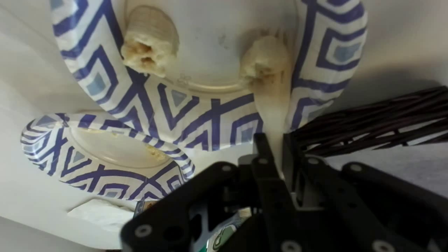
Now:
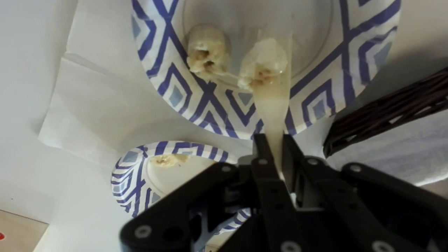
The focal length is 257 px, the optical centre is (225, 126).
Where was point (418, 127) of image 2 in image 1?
[381, 158]
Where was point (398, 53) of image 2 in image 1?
[382, 67]
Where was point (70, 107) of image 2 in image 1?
out of view
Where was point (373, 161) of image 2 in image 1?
hidden
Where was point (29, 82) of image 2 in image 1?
out of view
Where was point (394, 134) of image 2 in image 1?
[357, 159]
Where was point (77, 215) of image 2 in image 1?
out of view
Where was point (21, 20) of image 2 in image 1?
out of view
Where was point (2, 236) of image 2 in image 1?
out of view
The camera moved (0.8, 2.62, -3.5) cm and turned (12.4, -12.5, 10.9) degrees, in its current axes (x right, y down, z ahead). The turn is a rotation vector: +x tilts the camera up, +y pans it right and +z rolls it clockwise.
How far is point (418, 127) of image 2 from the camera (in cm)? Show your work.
Match in image 1: (381, 158)
Lens distortion: small
With the camera's turn undone = (381, 158) rotated by (-12.4, 12.5, -10.9) degrees = (491, 184)
Disparity in x = 491 − 418 = 73 px
Pixels from centre = 491 − 225 = 266 px
Depth = (focal length × move right − pixels from centre × move ahead) / disparity = (257 × 0.8 − 266 × (-3.5)) / 73 = (205.6 − (-931)) / 73 = 1136.6 / 73 = 15.6 cm
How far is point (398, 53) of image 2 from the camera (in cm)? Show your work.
Match in image 1: (382, 67)
Lens distortion: small
With the camera's turn undone = (382, 67) rotated by (-12.4, 12.5, -10.9) degrees = (451, 81)
Disparity in x = 451 − 398 = 53 px
Pixels from centre = 451 − 225 = 226 px
Depth = (focal length × move right − pixels from centre × move ahead) / disparity = (257 × 0.8 − 226 × (-3.5)) / 53 = (205.6 − (-791)) / 53 = 996.6 / 53 = 18.8 cm
